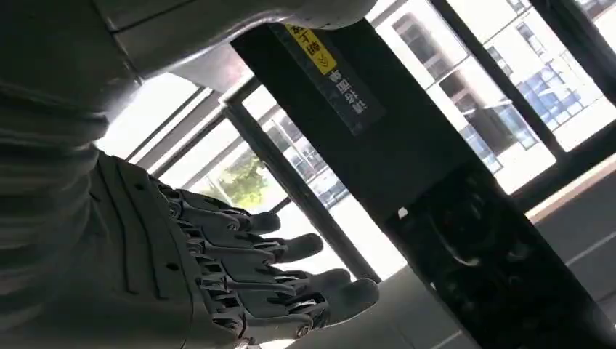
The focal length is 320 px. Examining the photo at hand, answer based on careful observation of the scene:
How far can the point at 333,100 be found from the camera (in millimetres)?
388

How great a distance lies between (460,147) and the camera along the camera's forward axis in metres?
0.369

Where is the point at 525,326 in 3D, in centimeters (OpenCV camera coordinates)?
(26.3, 18.2, 37.7)

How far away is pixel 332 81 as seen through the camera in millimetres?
385

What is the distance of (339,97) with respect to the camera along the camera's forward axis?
38.6 cm

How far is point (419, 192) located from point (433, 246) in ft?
0.228

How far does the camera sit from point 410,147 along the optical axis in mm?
379

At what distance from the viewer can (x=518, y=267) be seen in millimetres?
372

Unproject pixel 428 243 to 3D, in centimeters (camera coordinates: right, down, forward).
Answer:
(14.8, 8.3, 38.9)

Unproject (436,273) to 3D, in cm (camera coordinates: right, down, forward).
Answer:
(16.0, 12.1, 39.1)

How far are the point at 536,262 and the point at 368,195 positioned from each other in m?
0.211

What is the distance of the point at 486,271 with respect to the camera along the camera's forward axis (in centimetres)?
37.9

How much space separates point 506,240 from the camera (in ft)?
1.219

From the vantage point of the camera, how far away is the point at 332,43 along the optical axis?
0.378 meters

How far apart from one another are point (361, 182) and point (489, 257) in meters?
0.178

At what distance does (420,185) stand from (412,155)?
0.127 ft

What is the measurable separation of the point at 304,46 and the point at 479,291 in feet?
1.216

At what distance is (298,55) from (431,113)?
175 millimetres
